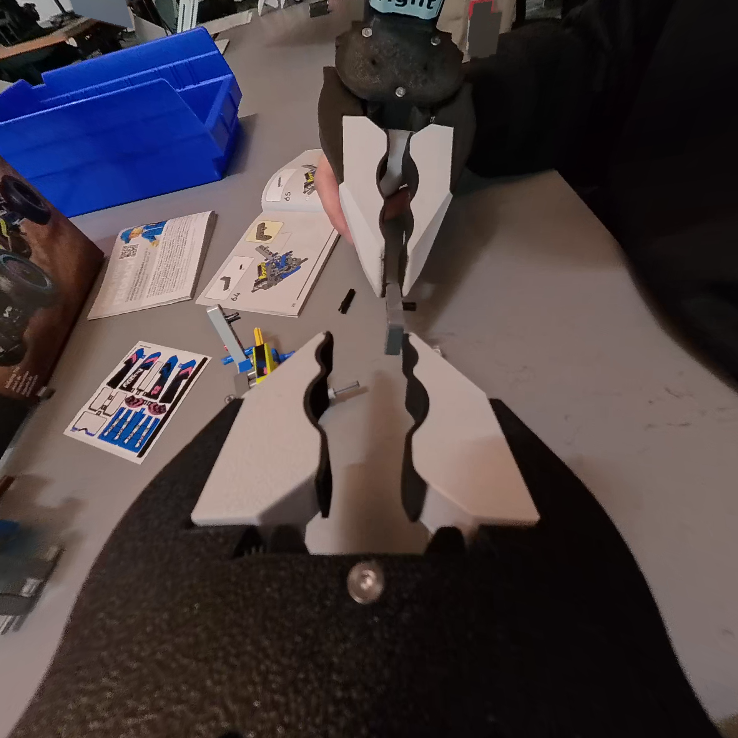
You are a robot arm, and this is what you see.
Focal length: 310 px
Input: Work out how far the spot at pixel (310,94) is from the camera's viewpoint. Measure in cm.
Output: 50.8 cm
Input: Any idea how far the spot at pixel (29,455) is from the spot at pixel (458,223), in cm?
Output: 37.3 cm
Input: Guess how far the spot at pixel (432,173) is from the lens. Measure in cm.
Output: 17.5 cm
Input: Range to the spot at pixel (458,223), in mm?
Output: 271 mm
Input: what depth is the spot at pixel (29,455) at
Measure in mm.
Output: 217 mm
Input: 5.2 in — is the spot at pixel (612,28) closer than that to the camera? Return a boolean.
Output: False
